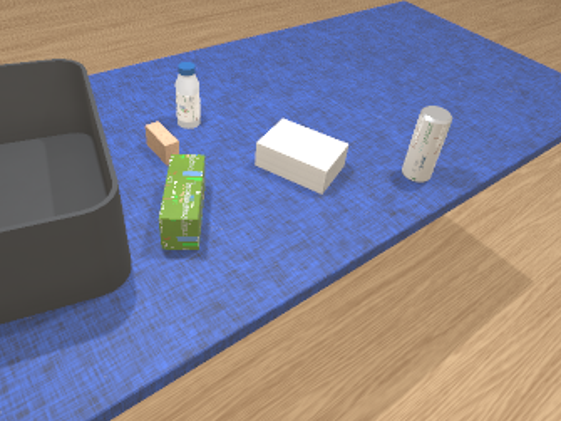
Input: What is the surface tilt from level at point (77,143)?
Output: approximately 0°
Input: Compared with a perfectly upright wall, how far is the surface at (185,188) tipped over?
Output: approximately 90°
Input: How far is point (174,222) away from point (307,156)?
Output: approximately 26.2 centimeters
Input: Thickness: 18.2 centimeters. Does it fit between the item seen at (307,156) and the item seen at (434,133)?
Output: nope
